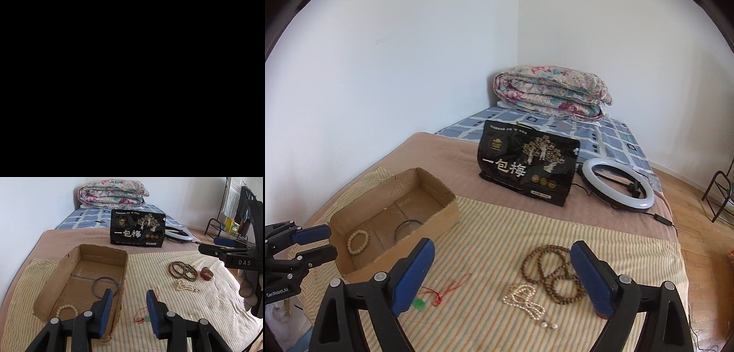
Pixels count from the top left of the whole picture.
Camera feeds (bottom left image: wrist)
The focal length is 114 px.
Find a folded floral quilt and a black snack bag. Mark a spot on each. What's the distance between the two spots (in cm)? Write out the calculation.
Folded floral quilt: at (112, 193), depth ≈ 99.3 cm
Black snack bag: at (137, 230), depth ≈ 46.3 cm
Offset across the image ≈ 60.5 cm
Depth offset = 99.3 - 46.3 = 53.0 cm
Straight-line distance = sqrt(offset across the image^2 + depth offset^2) = sqrt(60.5^2 + 53.0^2) = 80.4 cm
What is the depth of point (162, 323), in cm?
7.0
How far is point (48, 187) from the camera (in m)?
0.44
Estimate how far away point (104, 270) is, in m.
0.35
